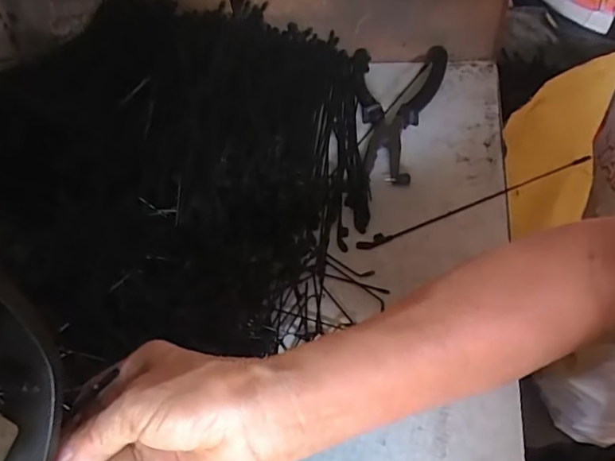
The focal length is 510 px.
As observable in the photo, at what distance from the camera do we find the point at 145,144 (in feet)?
1.332

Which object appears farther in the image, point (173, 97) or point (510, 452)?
point (173, 97)

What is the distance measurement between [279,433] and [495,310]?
0.123m

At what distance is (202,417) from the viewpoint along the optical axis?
0.225 meters

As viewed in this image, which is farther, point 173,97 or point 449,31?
point 449,31

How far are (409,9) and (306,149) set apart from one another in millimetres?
189

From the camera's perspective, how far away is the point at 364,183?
16.46 inches

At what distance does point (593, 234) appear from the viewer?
0.283m

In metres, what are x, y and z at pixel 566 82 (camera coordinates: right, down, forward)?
(0.284, -0.162, 0.564)

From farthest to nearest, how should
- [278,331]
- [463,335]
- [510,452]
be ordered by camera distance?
[278,331]
[510,452]
[463,335]

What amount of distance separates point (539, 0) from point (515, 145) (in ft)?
1.307

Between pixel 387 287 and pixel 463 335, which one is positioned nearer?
pixel 463 335

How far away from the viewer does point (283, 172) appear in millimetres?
416

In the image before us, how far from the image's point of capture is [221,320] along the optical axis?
0.347m

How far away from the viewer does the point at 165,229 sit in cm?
37.5

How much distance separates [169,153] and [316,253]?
140 mm

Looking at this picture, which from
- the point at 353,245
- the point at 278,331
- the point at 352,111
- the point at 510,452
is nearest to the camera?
the point at 510,452

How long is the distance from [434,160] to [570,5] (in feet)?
1.765

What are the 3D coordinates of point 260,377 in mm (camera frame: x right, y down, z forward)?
(-21, 67, 233)

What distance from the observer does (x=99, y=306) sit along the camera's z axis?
1.117 ft

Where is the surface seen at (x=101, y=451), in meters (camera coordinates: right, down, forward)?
(-0.095, 0.101, 0.236)

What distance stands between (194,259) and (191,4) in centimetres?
31.5

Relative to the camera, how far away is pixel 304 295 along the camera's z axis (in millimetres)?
369
